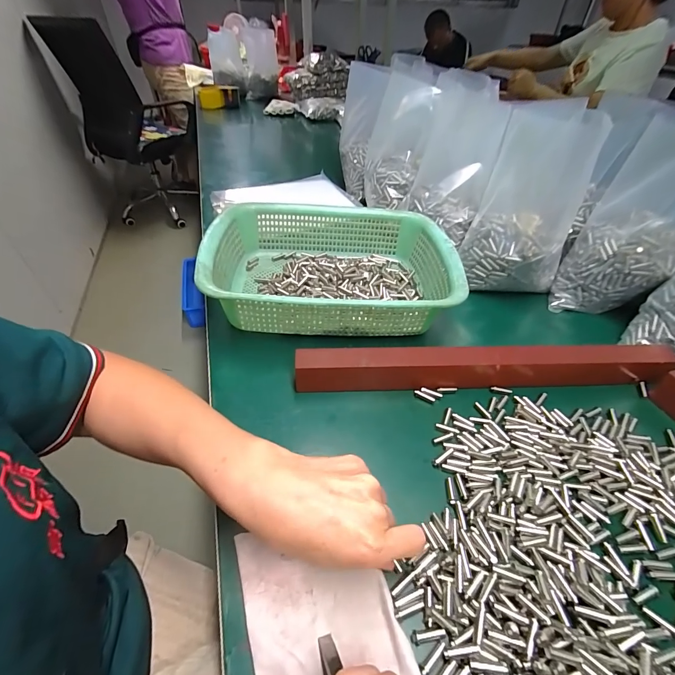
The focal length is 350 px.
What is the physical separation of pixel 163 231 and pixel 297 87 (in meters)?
1.362

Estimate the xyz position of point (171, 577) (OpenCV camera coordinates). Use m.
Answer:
(-0.179, 0.257, 0.370)

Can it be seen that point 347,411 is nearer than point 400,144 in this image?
Yes

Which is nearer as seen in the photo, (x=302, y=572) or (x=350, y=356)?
(x=302, y=572)

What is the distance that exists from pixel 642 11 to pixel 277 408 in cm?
143.9

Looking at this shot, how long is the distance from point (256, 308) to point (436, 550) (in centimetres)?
26.6

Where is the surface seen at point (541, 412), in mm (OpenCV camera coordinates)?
(201, 74, 340)

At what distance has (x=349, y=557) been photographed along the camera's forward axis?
0.198 meters

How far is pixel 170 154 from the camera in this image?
215.4 centimetres

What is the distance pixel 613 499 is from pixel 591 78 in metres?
1.295

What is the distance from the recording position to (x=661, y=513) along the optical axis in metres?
0.273

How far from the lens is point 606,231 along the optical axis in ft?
1.428

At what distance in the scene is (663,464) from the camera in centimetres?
30.4

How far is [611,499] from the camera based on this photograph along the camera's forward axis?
11.04 inches

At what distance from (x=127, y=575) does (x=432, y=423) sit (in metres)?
0.339

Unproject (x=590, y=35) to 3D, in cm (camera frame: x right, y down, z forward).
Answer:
(79.7, -94.9, 108.6)

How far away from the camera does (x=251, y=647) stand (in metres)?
0.205

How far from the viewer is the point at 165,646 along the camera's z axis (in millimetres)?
321

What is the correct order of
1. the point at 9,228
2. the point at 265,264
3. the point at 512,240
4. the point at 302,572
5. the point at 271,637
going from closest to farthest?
the point at 271,637, the point at 302,572, the point at 512,240, the point at 265,264, the point at 9,228

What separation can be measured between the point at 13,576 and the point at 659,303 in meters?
0.578

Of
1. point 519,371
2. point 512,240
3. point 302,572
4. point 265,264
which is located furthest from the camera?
point 265,264

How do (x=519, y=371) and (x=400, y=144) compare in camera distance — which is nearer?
(x=519, y=371)

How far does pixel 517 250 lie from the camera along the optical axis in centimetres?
43.5
